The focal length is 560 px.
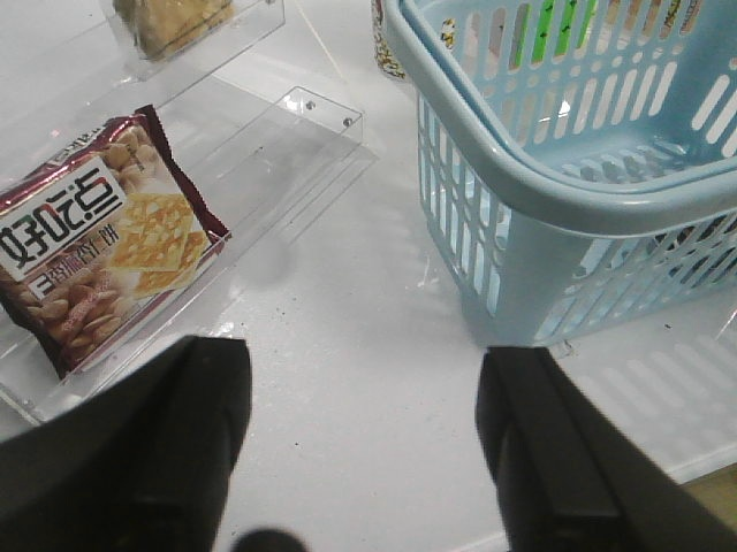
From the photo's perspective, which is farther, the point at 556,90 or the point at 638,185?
the point at 556,90

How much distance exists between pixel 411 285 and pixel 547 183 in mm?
208

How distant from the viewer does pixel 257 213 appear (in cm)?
48.3

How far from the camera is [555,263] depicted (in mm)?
297

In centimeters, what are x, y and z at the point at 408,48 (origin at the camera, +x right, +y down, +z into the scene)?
(2.1, -11.0, 31.0)

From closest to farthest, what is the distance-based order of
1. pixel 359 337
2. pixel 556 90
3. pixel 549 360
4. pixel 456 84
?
1. pixel 549 360
2. pixel 456 84
3. pixel 359 337
4. pixel 556 90

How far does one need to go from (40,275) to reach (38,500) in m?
0.310

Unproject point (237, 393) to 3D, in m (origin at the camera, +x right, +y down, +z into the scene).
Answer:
(-0.024, 0.027, 0.105)

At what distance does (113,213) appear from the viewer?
14.04 inches

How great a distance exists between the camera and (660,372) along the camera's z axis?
0.385 meters

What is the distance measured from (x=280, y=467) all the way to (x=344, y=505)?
0.046 metres

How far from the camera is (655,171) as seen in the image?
19.62 inches

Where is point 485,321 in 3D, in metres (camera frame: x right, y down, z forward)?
(0.082, 0.050, 0.398)

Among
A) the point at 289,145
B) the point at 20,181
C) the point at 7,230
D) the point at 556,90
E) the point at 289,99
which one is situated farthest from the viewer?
the point at 289,99

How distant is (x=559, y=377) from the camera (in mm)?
100

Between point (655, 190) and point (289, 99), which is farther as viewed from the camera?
point (289, 99)

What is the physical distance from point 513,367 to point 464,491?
0.266 m

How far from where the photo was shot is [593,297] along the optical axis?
14.38 inches

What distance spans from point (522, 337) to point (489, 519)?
0.111 metres

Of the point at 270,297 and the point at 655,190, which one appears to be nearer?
the point at 655,190

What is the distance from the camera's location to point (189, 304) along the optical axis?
16.66 inches

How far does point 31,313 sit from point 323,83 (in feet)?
1.228

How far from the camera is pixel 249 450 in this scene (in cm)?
35.4
